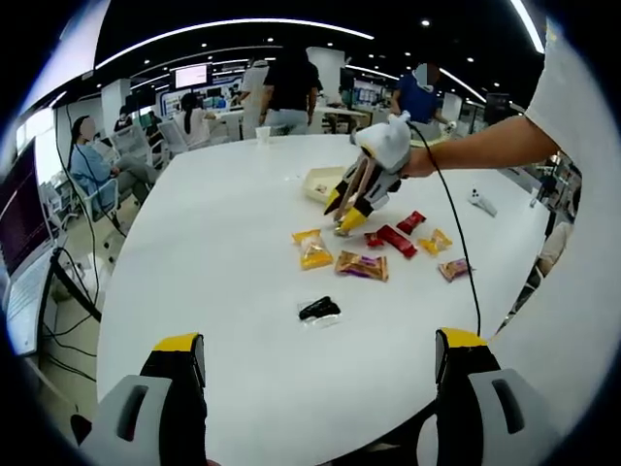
From the camera's viewpoint, the farther of pixel 394,162 and pixel 402,81 is pixel 402,81.
Of the two, the white table seen at 214,242 and the container seen at 320,182, the one nearest the camera is the white table.
Measured from the camera, the farther of pixel 468,291 and pixel 241,166 is pixel 241,166.
Relative to the camera, pixel 281,320 sits at a depth of 245 mm.
The distance of the container seen at 320,182 from the white table seen at 214,242 is about 320 mm.
The distance between the lens and pixel 468,164 is 273 mm.
distance from pixel 468,164 to pixel 402,81 is roughly 1543 mm
From where the picture was taken, pixel 331,263 is about 326 mm away.
